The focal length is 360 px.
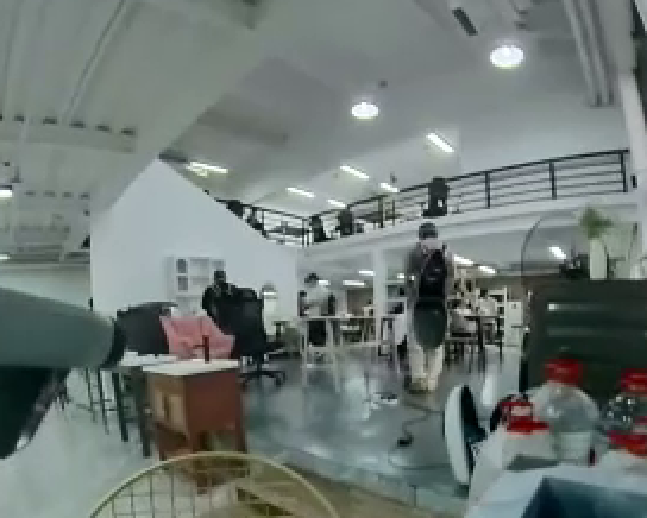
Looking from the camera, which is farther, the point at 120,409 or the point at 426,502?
the point at 120,409

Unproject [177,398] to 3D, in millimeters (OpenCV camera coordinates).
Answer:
(-880, 769, 1928)

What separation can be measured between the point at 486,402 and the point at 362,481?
164.9 cm

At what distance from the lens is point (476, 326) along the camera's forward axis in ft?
13.124

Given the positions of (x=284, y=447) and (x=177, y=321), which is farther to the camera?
(x=177, y=321)

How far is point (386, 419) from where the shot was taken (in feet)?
7.429

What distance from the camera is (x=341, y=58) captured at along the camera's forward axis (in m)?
6.327

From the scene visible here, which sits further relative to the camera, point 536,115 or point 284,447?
point 536,115

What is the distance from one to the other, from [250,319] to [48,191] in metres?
3.097

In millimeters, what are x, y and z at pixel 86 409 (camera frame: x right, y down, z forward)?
(-3183, 1759, 4001)

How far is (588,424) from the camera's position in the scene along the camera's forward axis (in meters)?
0.898

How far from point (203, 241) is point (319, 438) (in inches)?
189.45

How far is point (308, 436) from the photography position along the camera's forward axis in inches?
80.65

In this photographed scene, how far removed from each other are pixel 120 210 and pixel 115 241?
0.446 meters

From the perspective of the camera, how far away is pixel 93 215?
4.542m

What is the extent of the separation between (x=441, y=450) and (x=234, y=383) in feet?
4.312

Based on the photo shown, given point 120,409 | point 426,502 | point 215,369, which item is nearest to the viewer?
point 426,502

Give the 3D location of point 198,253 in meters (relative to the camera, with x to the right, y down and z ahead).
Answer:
(-2.050, -0.156, 5.983)

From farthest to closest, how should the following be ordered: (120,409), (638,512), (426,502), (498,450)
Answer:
1. (120,409)
2. (426,502)
3. (498,450)
4. (638,512)

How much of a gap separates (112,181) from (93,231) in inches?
35.34

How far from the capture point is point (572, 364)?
1.024 metres

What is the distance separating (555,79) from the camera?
18.576ft

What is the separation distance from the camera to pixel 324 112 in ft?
25.577
